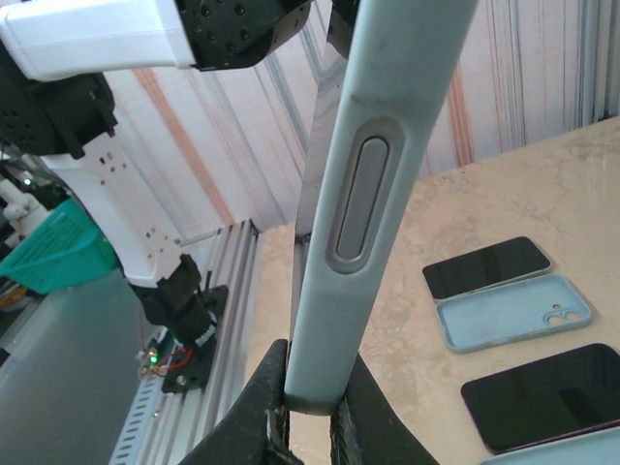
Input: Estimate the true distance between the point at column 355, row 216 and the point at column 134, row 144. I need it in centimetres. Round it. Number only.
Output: 81
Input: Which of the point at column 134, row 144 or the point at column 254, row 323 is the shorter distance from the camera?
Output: point at column 254, row 323
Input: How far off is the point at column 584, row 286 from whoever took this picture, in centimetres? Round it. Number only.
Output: 43
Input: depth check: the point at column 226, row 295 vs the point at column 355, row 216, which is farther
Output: point at column 226, row 295
